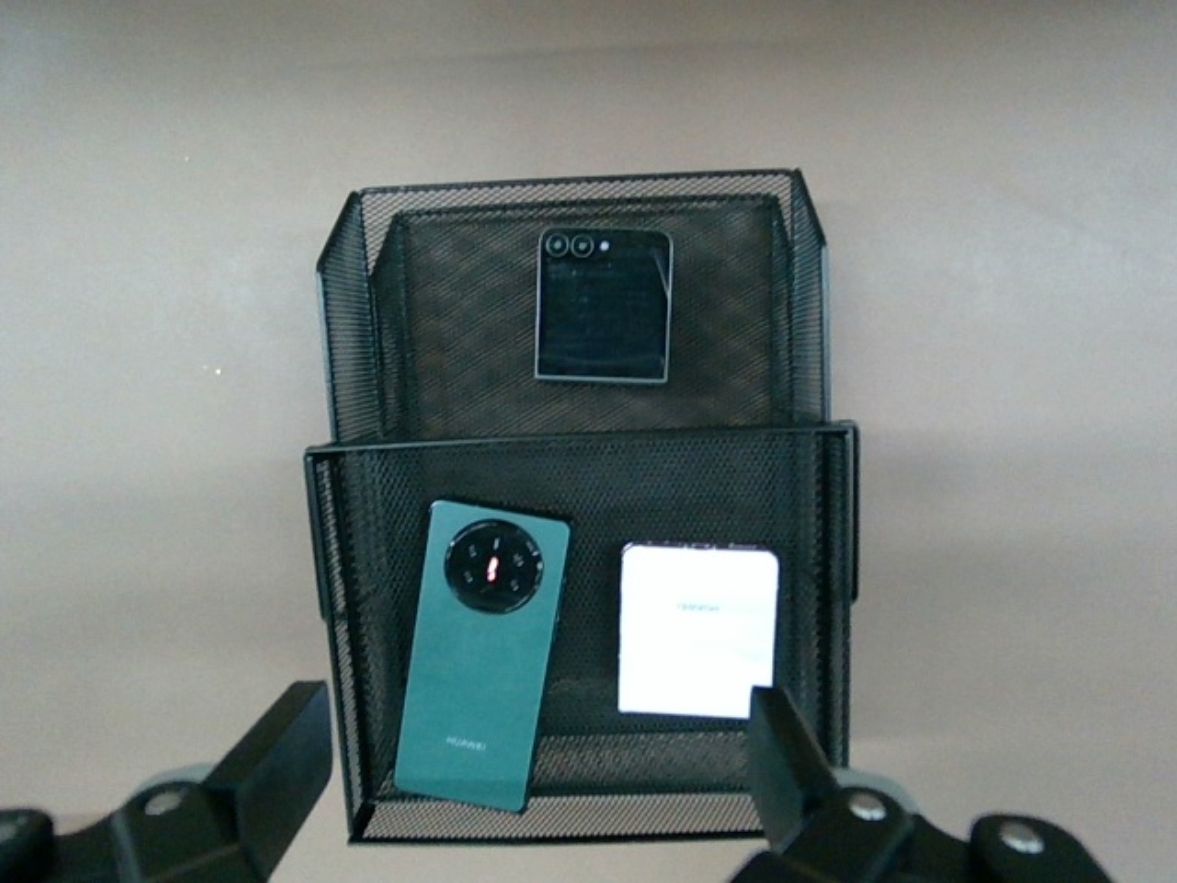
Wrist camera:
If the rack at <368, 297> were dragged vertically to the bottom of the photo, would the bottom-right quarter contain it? no
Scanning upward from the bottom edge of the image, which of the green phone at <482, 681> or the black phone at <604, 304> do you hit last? the black phone
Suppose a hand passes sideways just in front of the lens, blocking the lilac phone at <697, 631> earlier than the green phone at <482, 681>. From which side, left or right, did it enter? right
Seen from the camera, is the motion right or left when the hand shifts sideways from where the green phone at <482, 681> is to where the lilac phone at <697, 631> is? right
